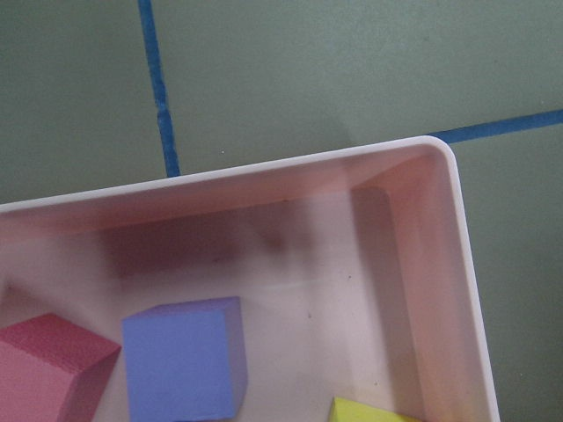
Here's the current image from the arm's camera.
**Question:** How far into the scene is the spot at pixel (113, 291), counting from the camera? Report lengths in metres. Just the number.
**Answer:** 0.301

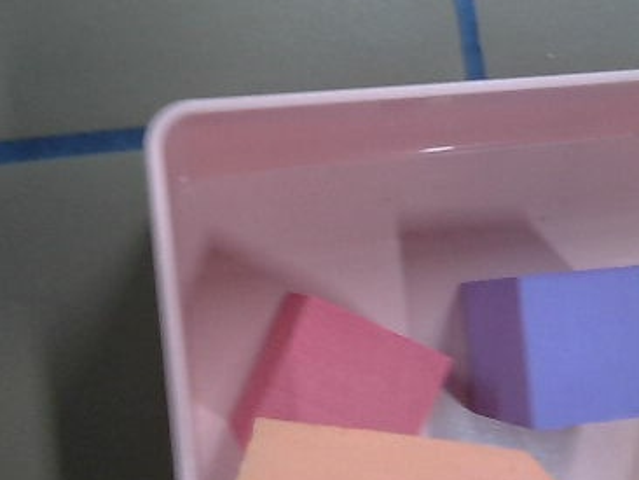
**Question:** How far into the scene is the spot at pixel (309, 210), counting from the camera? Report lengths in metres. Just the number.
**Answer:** 0.366

